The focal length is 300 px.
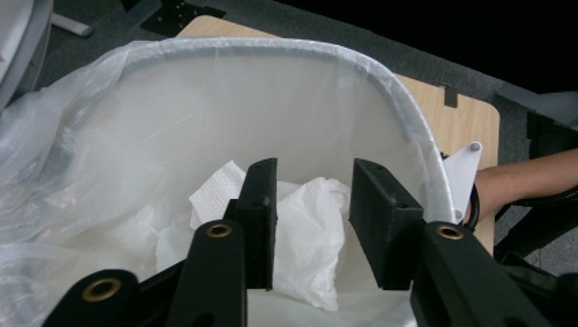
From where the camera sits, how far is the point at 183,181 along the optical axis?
0.818 feet

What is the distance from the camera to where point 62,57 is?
139.5 centimetres

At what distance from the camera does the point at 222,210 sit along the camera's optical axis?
233mm

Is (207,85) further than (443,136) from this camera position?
No

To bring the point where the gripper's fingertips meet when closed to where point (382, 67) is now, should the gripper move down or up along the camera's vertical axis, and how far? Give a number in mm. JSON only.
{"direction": "up", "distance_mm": 68}

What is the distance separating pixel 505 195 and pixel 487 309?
1.158 feet

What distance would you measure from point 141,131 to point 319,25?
1591mm

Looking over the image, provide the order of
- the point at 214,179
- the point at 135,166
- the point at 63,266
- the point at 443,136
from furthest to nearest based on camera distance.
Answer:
the point at 443,136
the point at 214,179
the point at 135,166
the point at 63,266

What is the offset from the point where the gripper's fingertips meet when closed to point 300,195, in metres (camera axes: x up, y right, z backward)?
(-0.016, -0.001, -0.101)

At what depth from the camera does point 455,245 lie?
65 mm

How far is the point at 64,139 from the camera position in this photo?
0.485ft

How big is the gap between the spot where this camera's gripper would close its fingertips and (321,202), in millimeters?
99

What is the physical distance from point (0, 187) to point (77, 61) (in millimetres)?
1620

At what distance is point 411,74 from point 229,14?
1.014 meters

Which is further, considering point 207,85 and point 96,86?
point 207,85

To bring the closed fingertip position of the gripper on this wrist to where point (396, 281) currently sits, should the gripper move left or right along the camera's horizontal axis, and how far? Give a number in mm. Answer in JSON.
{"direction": "right", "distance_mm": 20}

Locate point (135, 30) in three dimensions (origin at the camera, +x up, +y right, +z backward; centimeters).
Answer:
(68.8, -79.2, -151.7)

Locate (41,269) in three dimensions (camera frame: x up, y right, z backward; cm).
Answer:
(-4.4, -10.3, -12.2)

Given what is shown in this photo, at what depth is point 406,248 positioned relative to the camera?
7.7 centimetres

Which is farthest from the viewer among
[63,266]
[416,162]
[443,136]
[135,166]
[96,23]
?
[96,23]

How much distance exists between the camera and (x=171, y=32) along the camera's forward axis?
152.1cm

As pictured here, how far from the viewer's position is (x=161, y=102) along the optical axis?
207mm

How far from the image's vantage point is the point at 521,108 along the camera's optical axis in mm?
1406

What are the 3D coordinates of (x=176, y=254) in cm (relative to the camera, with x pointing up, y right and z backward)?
(-6.9, -8.5, -22.3)

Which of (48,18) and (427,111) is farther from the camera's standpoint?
(427,111)

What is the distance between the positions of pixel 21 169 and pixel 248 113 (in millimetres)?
141

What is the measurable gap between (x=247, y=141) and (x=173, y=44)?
0.300 ft
